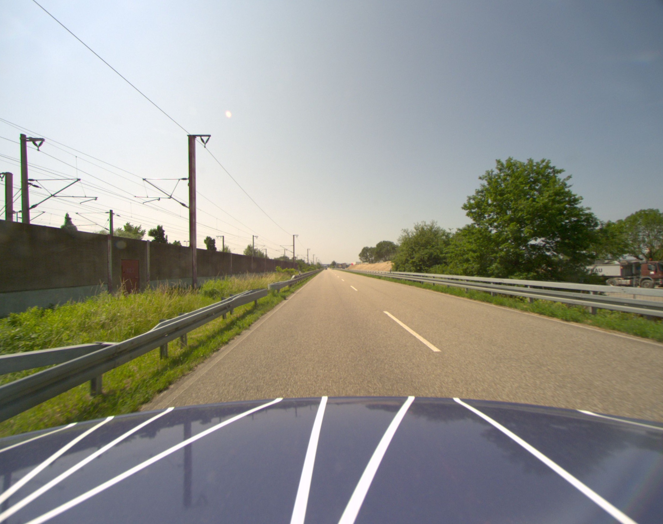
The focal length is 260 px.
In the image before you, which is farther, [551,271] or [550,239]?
[551,271]

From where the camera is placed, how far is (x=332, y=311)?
938 centimetres

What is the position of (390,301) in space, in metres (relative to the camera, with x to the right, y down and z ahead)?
(2.46, 1.68, 10.76)

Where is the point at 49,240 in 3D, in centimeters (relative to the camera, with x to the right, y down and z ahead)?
(-1005, -75, 888)

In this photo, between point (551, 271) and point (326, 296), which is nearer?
point (326, 296)

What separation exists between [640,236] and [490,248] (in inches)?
2187

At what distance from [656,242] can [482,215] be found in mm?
49018

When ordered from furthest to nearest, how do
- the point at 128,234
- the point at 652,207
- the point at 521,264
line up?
the point at 128,234, the point at 652,207, the point at 521,264

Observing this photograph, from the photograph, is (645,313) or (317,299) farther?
(317,299)

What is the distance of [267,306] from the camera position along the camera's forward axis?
10654mm

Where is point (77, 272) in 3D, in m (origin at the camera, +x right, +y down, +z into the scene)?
(-10.05, 0.45, 9.84)

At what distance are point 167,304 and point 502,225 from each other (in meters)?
19.3

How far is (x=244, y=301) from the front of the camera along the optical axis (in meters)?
8.67

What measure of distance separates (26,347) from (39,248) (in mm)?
5716

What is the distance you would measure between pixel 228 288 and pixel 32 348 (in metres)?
11.0

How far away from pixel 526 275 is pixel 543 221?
273 cm

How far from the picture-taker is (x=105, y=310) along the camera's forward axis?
23.3ft

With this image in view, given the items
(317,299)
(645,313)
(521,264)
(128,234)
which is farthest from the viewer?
(128,234)

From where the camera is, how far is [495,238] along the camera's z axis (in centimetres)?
1487

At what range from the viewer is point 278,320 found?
8285mm

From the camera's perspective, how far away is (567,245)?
13840 millimetres

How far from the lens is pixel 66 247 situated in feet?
31.1

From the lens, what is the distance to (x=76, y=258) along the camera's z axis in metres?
9.87
